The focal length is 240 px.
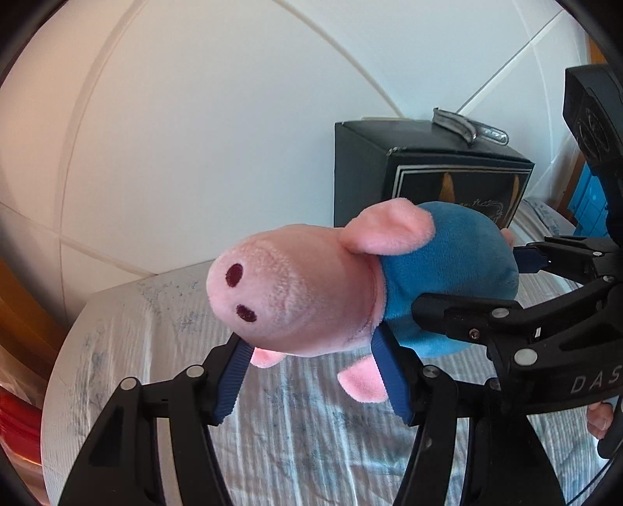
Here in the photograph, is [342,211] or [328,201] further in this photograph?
[328,201]

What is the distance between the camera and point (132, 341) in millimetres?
223

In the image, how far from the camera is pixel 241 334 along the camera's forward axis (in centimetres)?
8.6

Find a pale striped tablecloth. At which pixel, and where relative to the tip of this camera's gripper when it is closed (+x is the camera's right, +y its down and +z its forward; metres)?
[311,447], offset (0.002, 0.119, 0.026)

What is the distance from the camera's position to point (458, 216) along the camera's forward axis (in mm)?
108

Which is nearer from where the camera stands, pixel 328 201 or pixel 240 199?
pixel 240 199

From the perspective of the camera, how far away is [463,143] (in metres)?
0.18

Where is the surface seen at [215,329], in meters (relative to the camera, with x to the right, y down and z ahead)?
(-0.102, 0.072, 0.239)

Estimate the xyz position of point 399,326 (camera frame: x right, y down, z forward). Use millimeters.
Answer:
(43, 31, 107)

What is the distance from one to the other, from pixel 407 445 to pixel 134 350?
11.94 inches

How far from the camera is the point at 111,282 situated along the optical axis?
0.29 m

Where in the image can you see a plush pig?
(311,295)

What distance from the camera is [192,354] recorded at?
8.56 inches

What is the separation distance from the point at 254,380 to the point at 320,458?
9.5 centimetres

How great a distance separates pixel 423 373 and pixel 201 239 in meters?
0.32

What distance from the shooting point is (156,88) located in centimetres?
16.5

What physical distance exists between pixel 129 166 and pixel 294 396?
31.5 centimetres

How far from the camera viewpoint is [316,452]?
0.501 feet

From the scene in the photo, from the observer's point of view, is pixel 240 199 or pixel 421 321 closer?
pixel 421 321
